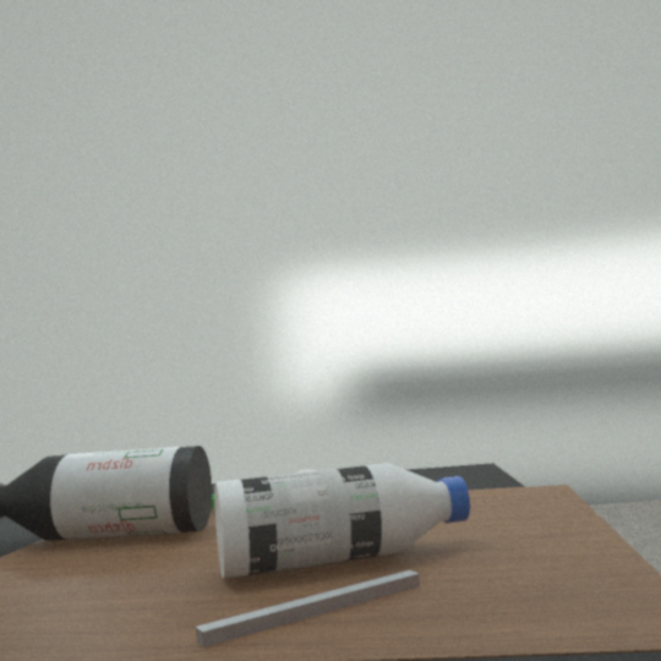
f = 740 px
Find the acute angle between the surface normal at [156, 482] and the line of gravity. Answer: Approx. 71°.
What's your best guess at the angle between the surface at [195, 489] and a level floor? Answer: Approx. 90°.
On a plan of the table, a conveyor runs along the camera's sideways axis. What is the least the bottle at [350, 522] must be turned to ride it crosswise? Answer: Approx. 77°.
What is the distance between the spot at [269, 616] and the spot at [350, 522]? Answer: Approx. 4 inches.
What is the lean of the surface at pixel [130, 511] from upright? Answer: Approx. 17°.
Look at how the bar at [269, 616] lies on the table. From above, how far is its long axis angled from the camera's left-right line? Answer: Approx. 31°.
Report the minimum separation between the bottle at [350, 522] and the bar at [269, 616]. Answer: Approx. 2 inches.
